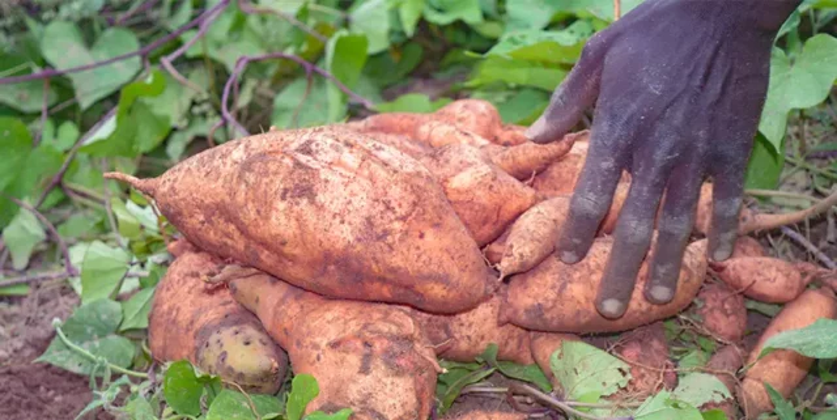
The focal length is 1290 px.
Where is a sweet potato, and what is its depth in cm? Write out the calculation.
Position in the image: (326, 217)
Edge pixels: (109, 173), (485, 264)
Apparent size = √((485 − 109)² + (264 − 173)²) = 387 px
True size ≈ 21.0 cm
Depth = focal length × true size ÷ apparent size = 1290 × 21.0 ÷ 387 = 70.0 cm
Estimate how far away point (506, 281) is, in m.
0.756
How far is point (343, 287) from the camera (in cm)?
70.4
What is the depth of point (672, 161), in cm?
70.4
